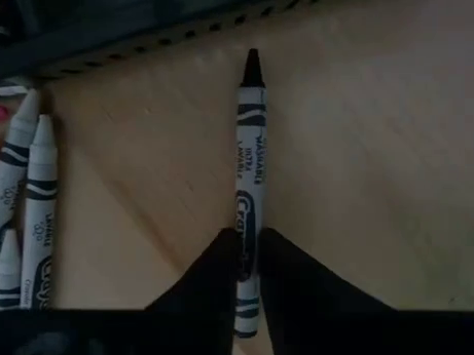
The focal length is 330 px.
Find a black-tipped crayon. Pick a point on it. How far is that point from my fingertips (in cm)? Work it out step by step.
Where the fingertips would meet: pixel (250, 245), depth ~ 11.0 cm
Black-tipped crayon: pixel (248, 185), depth ~ 9.8 cm
Forward = object depth - fingertip depth = 9.8 - 11.0 = -1.2 cm
Right of the fingertips ~ -0.2 cm
Down from the fingertips ~ -2.0 cm
Straight-line distance = sqrt(forward**2 + right**2 + down**2) = sqrt((-1.2)**2 + (-0.2)**2 + (-2.0)**2) = 2.3 cm
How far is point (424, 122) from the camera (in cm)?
9.7
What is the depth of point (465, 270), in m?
0.103
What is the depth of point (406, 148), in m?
0.099
